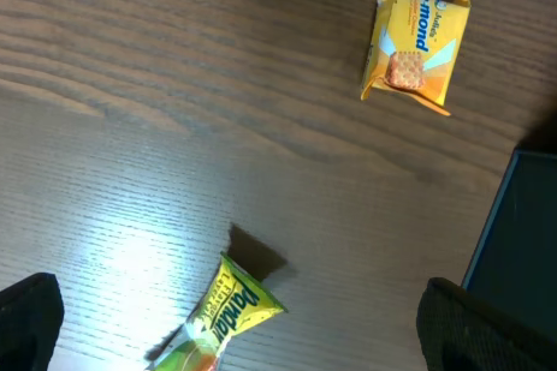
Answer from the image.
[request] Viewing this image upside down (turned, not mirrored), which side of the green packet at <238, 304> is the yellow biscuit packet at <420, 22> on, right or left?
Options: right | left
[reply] left
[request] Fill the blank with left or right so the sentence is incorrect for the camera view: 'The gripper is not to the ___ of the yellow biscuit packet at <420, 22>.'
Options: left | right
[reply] left
